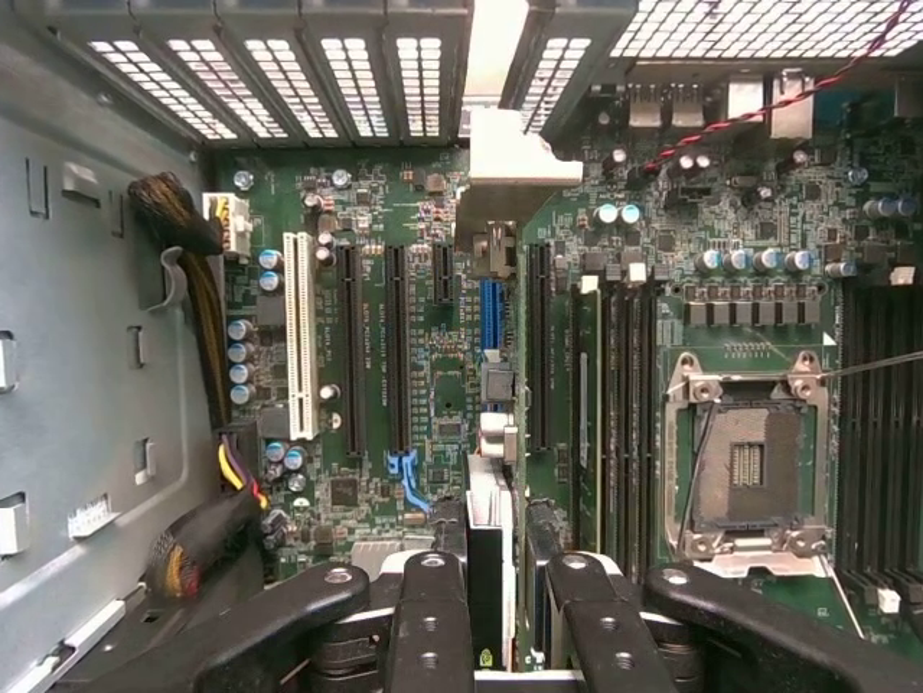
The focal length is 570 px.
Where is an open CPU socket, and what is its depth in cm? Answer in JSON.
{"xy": [747, 462], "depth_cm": 25.7}
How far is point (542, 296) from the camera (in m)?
0.25
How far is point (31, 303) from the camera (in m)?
0.14
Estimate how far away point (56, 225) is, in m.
0.15
